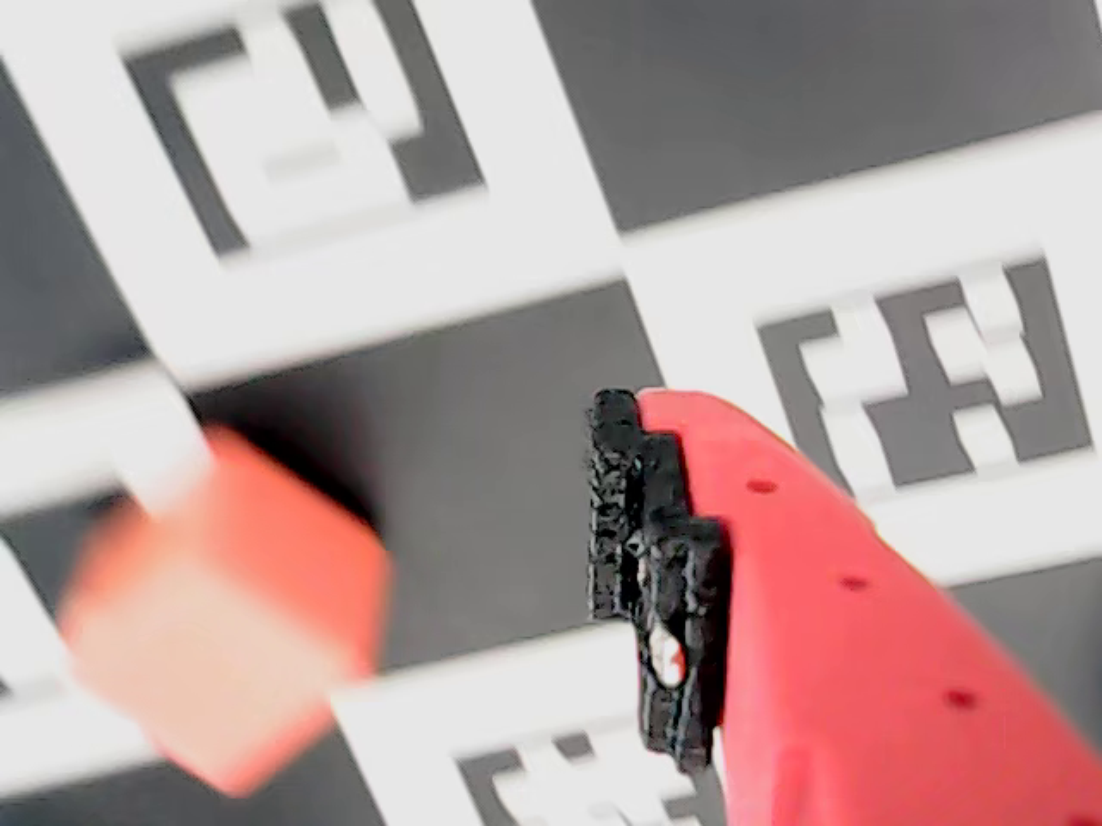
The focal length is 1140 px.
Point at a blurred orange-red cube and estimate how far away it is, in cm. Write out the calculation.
Pixel: (222, 613)
Edges: (133, 718), (329, 501)
Size in the image = √((329 - 133)² + (718 - 501)²) = 292 px
True size ≈ 3.8 cm
Distance from the camera = focal length × true size / size in the image = 1140 × 3.8 / 292 = 14.8 cm
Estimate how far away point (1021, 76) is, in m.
0.13
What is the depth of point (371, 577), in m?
0.15
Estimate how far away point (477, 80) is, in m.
0.13
